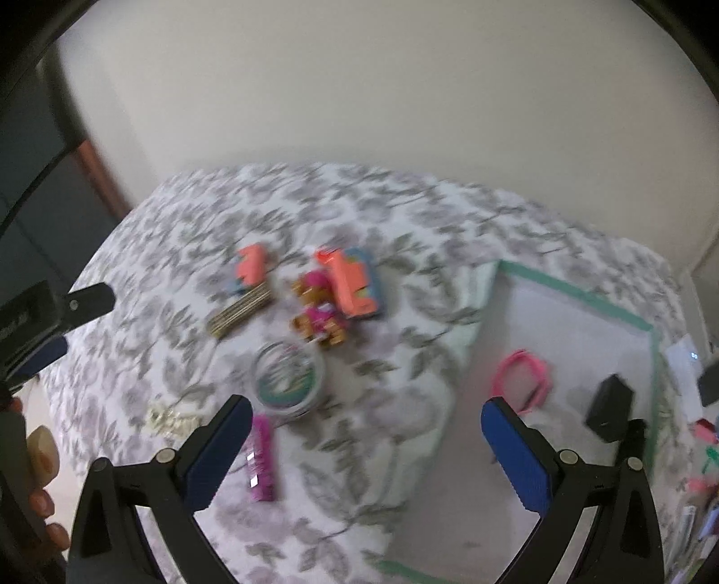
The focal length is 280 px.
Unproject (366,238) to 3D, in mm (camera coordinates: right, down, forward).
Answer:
(3, -95, 330)

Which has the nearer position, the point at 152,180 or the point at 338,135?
the point at 338,135

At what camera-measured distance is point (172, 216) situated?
0.460 metres

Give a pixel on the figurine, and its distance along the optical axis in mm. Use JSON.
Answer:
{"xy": [320, 310], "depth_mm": 256}

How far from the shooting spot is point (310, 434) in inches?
8.58

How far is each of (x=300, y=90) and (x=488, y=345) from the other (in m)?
0.503

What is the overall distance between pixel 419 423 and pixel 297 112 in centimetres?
53.2

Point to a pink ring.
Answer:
(521,380)

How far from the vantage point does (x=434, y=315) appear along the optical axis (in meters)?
0.265

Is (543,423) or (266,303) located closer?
(543,423)

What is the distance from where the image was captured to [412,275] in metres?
0.292

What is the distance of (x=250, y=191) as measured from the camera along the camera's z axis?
0.440m

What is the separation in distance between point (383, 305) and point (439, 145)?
0.959 feet

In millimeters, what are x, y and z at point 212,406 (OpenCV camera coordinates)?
(-152, 91, 237)

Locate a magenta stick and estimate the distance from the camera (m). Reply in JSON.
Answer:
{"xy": [262, 456], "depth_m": 0.201}

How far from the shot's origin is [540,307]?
0.250m

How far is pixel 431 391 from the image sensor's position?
227 millimetres

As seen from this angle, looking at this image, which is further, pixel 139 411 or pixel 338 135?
pixel 338 135

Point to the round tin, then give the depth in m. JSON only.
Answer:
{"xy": [288, 380], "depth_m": 0.217}

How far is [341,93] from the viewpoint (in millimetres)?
349

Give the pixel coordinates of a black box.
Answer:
(610,407)

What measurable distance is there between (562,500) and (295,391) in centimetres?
19.6

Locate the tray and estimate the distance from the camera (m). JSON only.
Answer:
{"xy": [580, 297], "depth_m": 0.231}
